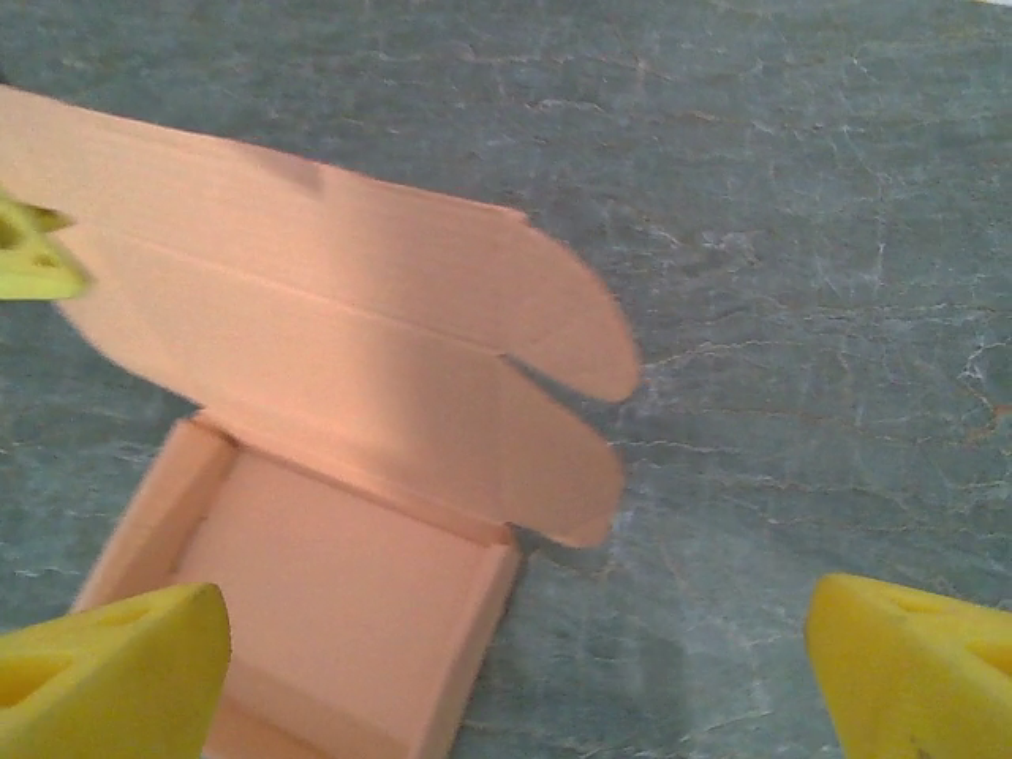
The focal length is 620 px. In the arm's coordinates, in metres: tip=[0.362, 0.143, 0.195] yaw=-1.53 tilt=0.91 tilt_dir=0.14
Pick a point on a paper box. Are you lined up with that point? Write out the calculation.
Paper box: pixel (345, 317)
Spot straight below the gripper: (565, 646)
Offset right in the picture ≈ -0.052 m
Offset up in the picture ≈ 0.080 m
Picture right, in the arm's axes = (cos(yaw), sin(yaw)) = (cos(-1.53), sin(-1.53)) = (0.041, -0.999)
Picture up, in the arm's axes = (-sin(yaw), cos(yaw)) = (0.999, 0.041)
Move = offset right * picture right + offset up * picture up = -0.052 * (0.041, -0.999) + 0.080 * (0.999, 0.041) = (0.078, 0.055) m
Target = tip + move = (0.362, 0.143) + (0.078, 0.055) = (0.440, 0.198) m
Length of the move = sqrt(0.078^2 + 0.055^2) = 0.095 m
Lined up (within 0.02 m)? 0.095 >= 0.02, so no
